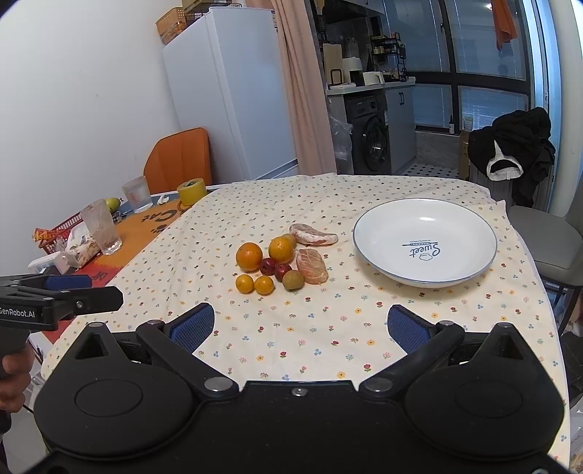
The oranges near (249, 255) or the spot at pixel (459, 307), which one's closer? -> spot at pixel (459, 307)
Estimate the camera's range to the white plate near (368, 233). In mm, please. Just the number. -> 391
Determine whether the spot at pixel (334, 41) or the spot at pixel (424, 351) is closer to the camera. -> spot at pixel (424, 351)
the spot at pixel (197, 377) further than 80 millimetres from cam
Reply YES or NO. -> NO
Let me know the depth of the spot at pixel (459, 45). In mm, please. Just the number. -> 1746
